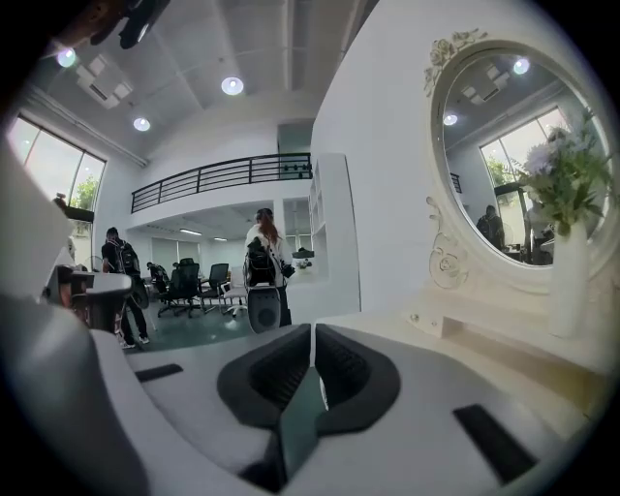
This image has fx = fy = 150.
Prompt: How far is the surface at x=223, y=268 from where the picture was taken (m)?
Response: 2.737 m

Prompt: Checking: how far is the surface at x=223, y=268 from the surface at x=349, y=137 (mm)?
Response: 3051 mm

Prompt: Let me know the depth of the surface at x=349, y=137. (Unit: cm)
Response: 103.3 cm

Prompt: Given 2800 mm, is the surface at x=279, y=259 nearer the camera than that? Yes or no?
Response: yes

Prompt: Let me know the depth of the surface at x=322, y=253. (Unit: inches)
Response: 70.5 in

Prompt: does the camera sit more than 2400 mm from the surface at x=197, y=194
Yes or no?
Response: yes

